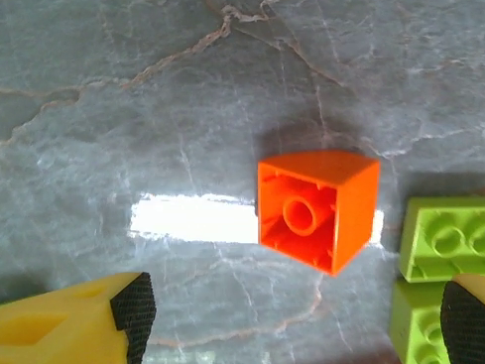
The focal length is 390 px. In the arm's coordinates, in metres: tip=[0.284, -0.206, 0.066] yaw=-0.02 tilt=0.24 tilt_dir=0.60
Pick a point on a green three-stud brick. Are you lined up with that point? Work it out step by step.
Green three-stud brick: pixel (480, 237)
Where the gripper would land: (273, 209)
Offset right in the image ≈ 0.083 m
Offset up in the image ≈ -0.023 m
Image right, in the arm's axes = (cos(yaw), sin(yaw)) = (cos(-0.02), sin(-0.02)) = (1.000, -0.020)
Image up, in the arm's axes = (-sin(yaw), cos(yaw)) = (0.020, 1.000)
Move = offset right × image right + offset up × image up = 0.083 × (1.000, -0.020) + (-0.023) × (0.020, 1.000) = (0.083, -0.025) m
Target = tip + move = (0.284, -0.206) + (0.083, -0.025) = (0.367, -0.231) m
Distance to move = √(0.083² + (-0.025)²) = 0.087 m
Lined up (within 0.02 m)? 0.087 ≥ 0.02, so no
